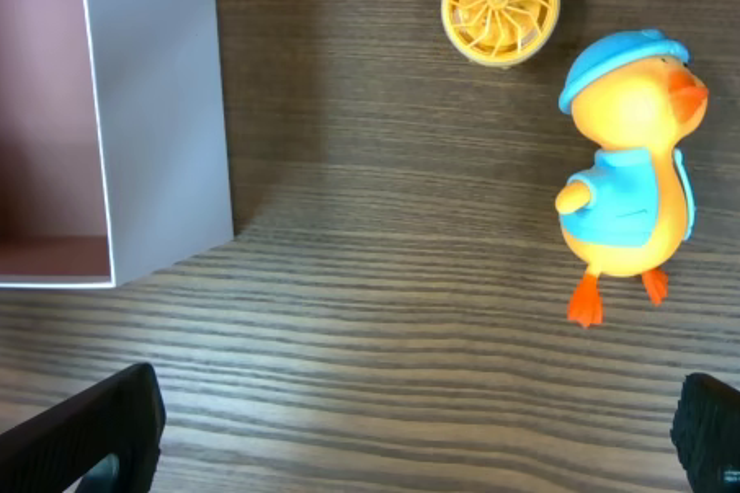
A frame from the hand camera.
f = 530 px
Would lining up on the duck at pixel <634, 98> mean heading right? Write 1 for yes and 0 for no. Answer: 1
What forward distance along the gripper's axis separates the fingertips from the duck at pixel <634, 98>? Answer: about 13.1 centimeters
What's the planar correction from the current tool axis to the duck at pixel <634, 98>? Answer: right: 7.9 centimeters / up: 2.1 centimeters
